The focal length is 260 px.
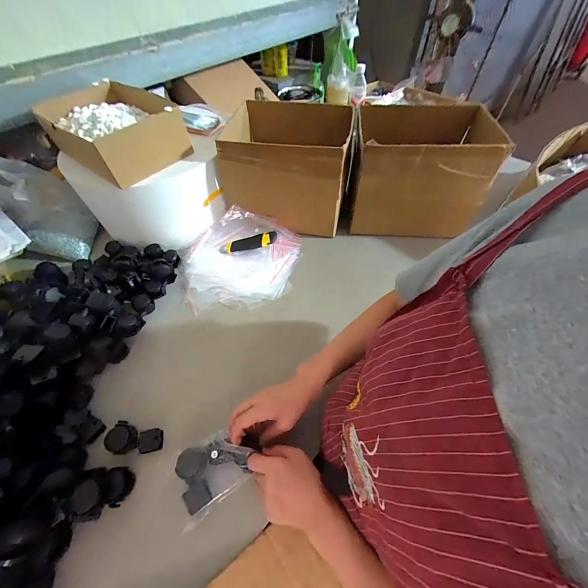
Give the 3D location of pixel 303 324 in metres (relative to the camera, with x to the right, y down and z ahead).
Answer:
(0.021, 0.070, 0.597)

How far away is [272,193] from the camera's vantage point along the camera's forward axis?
681mm

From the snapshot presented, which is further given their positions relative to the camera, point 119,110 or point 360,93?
point 360,93

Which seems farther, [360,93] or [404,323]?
[360,93]

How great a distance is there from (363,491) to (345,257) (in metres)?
0.560

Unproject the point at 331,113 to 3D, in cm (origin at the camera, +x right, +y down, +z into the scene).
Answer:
(10.3, -49.5, 72.3)

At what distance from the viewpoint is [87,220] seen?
29.25 inches

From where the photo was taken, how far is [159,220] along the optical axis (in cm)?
67.8

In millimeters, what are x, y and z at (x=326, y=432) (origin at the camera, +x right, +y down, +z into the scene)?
(48, 201, 383)

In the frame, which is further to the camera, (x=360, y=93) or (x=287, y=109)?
(x=360, y=93)

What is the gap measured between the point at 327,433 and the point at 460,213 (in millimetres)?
637

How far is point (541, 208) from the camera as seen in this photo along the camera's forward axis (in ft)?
0.728

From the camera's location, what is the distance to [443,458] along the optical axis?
18.5 cm

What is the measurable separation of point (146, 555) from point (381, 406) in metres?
0.427

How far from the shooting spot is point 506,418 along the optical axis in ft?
0.547

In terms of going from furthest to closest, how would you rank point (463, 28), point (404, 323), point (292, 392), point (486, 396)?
1. point (463, 28)
2. point (292, 392)
3. point (404, 323)
4. point (486, 396)

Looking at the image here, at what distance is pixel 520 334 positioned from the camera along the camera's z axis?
0.189 meters

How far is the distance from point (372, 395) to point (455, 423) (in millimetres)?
80

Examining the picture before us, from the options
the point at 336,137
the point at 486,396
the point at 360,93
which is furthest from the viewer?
the point at 360,93

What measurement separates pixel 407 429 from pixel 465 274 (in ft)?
0.487

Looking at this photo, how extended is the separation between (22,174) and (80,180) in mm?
152

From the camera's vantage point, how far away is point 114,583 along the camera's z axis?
0.370 meters

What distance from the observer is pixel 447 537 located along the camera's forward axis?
0.170 meters
